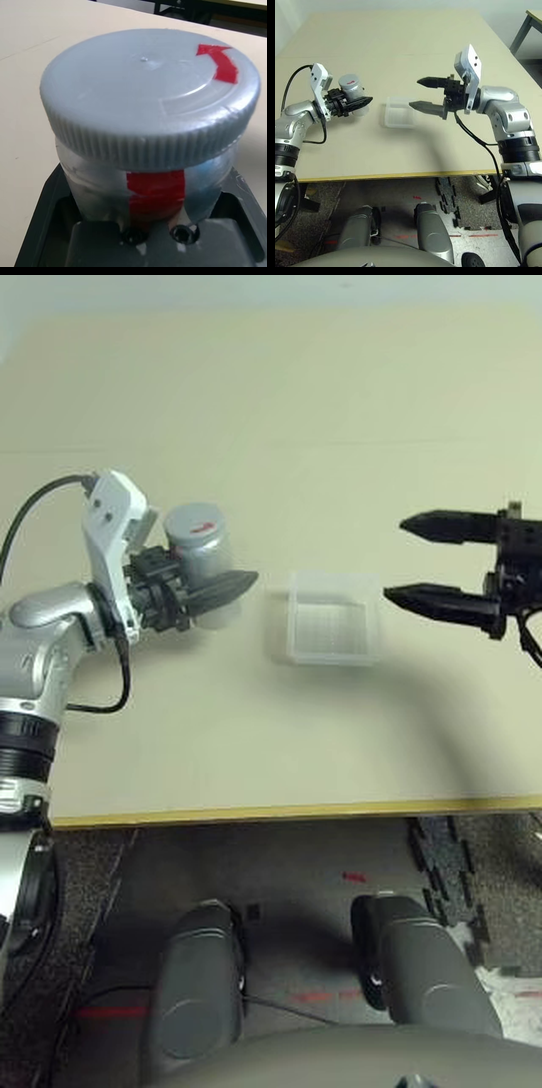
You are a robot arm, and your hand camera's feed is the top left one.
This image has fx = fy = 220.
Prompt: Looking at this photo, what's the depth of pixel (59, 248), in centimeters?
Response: 7.3 centimeters

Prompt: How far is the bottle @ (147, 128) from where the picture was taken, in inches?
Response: 2.0 inches

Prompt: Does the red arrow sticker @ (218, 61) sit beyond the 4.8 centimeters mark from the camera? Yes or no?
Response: Yes

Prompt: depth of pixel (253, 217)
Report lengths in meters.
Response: 0.072 meters

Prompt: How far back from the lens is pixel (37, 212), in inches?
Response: 2.9 inches

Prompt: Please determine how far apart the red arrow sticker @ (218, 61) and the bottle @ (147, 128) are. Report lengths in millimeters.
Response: 34 millimeters

